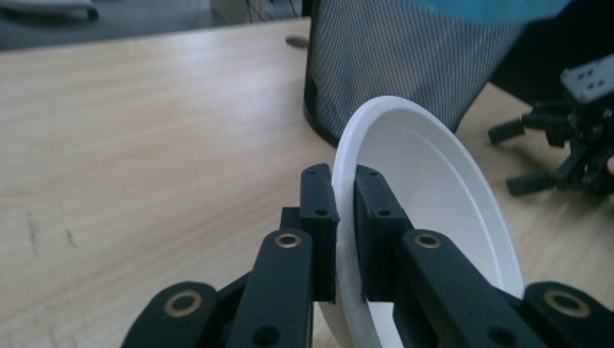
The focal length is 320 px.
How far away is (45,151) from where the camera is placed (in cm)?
28.2

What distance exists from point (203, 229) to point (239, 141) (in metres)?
0.115

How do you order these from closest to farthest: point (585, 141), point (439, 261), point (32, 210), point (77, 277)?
point (439, 261) → point (77, 277) → point (32, 210) → point (585, 141)

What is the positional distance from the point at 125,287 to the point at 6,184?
0.142 meters

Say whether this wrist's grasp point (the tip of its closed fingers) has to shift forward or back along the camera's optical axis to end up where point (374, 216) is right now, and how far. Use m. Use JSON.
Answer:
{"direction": "back", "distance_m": 0.035}

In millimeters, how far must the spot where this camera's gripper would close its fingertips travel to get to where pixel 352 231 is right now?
23

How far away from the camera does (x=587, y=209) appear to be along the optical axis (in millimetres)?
362

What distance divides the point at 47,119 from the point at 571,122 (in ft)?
1.805

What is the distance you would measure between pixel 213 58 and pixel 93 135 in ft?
0.682

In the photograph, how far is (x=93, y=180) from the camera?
0.886 feet

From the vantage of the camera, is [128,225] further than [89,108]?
No

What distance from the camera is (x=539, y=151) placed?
0.433m

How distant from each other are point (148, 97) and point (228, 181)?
0.159 m

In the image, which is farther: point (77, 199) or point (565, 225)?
point (565, 225)

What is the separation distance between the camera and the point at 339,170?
106 millimetres

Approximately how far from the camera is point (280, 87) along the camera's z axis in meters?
0.428

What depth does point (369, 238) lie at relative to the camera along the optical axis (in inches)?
3.12

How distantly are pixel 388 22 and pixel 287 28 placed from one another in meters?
0.369

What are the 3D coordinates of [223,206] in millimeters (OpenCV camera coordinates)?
(-73, 28, 275)

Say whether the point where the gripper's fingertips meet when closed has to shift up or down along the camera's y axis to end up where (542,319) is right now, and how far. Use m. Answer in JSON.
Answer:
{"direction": "down", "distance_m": 0.018}

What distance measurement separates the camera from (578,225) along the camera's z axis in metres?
0.341

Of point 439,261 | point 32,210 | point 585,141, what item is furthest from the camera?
point 585,141

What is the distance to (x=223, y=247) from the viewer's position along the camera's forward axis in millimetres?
248

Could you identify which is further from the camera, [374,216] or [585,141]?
[585,141]

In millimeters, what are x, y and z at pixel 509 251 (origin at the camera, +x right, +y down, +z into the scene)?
(131, 50, 202)

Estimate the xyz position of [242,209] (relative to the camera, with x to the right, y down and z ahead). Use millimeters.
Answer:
(-57, 31, 277)

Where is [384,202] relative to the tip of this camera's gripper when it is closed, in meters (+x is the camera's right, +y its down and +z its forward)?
(0.011, 0.000, -0.029)
